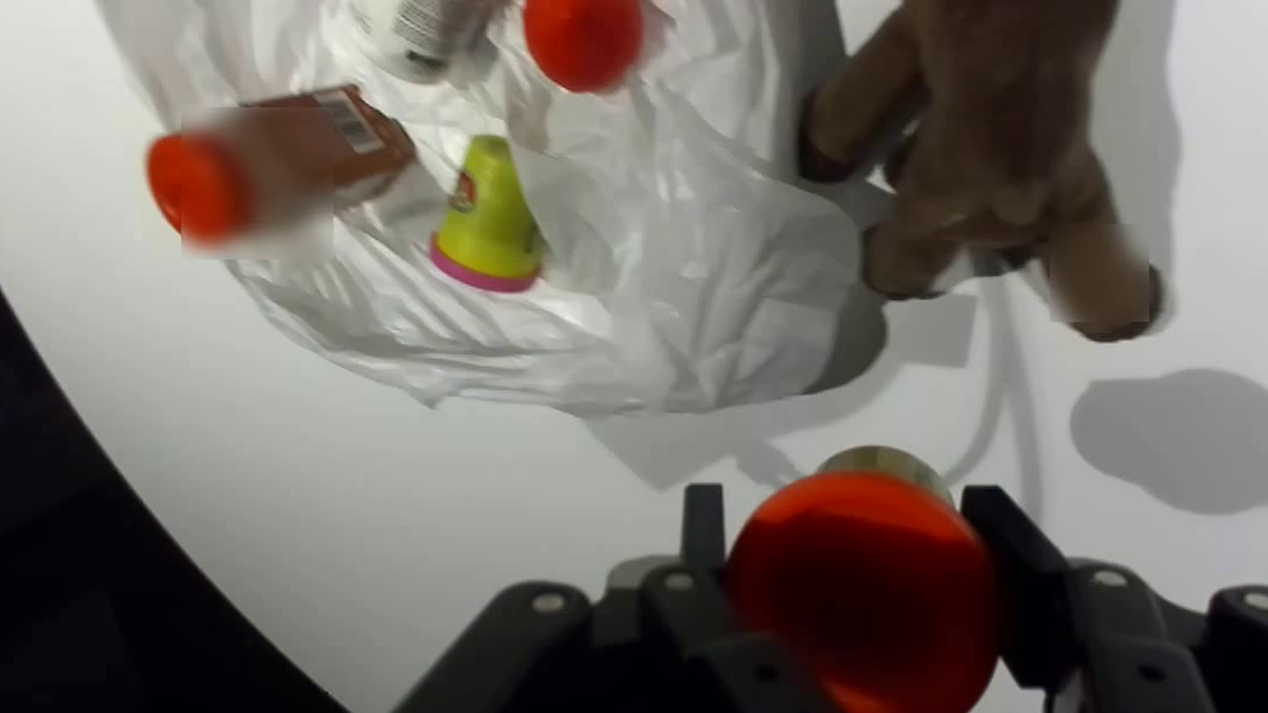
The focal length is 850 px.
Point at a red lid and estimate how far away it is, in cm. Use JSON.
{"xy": [858, 563], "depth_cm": 14.3}
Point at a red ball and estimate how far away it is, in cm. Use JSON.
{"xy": [582, 32], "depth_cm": 29.0}
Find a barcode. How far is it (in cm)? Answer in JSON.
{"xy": [351, 125], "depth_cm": 37.7}
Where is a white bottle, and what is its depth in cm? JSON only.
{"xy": [418, 32], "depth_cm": 32.8}
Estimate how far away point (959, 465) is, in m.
0.372
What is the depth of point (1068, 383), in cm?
33.4
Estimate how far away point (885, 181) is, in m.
0.319
